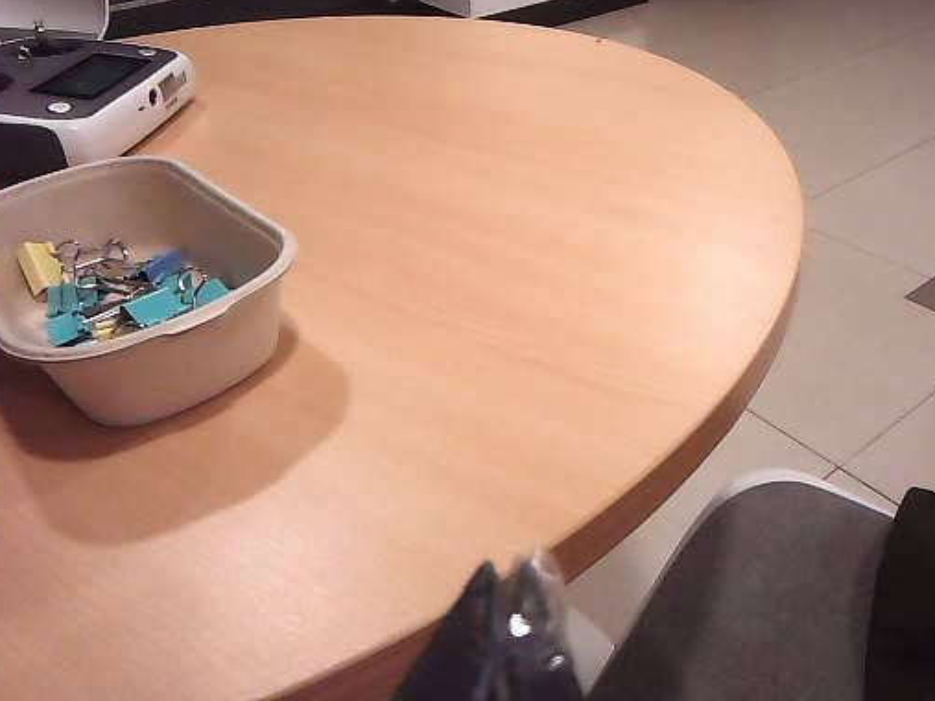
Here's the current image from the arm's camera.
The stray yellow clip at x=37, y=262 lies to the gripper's left.
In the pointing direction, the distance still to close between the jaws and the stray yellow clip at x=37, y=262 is 289 millimetres.
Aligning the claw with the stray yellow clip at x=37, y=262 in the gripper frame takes 265 millimetres left and 141 millimetres down.
